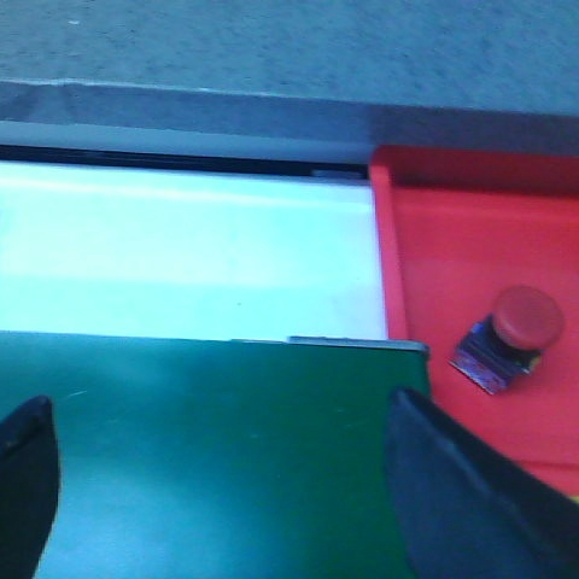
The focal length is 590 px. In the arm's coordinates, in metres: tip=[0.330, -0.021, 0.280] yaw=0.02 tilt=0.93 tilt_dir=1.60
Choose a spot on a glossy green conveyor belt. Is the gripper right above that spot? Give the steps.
Glossy green conveyor belt: at (220, 458)
Spot straight below the gripper: (240, 570)
Gap right in the picture: about -0.009 m
Gap up in the picture: about 0.049 m
Picture right, in the arm's axes = (cos(yaw), sin(yaw)) = (cos(0.02), sin(0.02)) = (1.000, 0.020)
Picture up, in the arm's axes = (-sin(yaw), cos(yaw)) = (-0.020, 1.000)
Move = gap right * picture right + gap up * picture up = -0.009 * (1.000, 0.020) + 0.049 * (-0.020, 1.000) = (-0.010, 0.049) m
New position = tip + move = (0.330, -0.021) + (-0.010, 0.049) = (0.320, 0.028) m
Distance to move = sqrt((-0.010)^2 + 0.049^2) = 0.050 m
Lined up (within 0.02 m)? 0.050 >= 0.02, so no
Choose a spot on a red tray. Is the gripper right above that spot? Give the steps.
Red tray: at (475, 223)
Spot straight below the gripper: (240, 570)
Gap right in the picture: about 0.185 m
Gap up in the picture: about 0.243 m
Picture right, in the arm's axes = (cos(yaw), sin(yaw)) = (cos(0.02), sin(0.02)) = (1.000, 0.020)
Picture up, in the arm's axes = (-sin(yaw), cos(yaw)) = (-0.020, 1.000)
Move = gap right * picture right + gap up * picture up = 0.185 * (1.000, 0.020) + 0.243 * (-0.020, 1.000) = (0.180, 0.247) m
New position = tip + move = (0.330, -0.021) + (0.180, 0.247) = (0.510, 0.226) m
Distance to move = sqrt(0.180^2 + 0.247^2) = 0.306 m
Lined up (within 0.02 m)? 0.306 >= 0.02, so no
